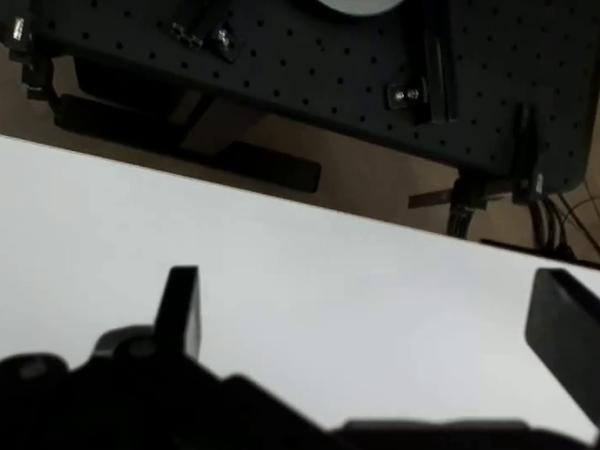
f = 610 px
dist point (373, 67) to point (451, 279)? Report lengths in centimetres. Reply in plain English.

The distance from point (373, 67) to point (451, 279) is 27.2 cm.

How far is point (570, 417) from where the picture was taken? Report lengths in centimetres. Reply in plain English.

The camera is separated from point (570, 417) by 78.5 cm.

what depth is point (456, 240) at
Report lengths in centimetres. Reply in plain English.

The distance from the camera to point (456, 240) is 73.6 cm.

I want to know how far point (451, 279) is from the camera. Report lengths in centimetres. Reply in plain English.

The depth of point (451, 279) is 73.6 cm.

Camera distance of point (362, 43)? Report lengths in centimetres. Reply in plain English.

The estimated depth of point (362, 43) from the camera is 61.3 cm.

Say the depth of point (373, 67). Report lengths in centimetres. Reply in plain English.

The camera is separated from point (373, 67) by 61.5 cm.

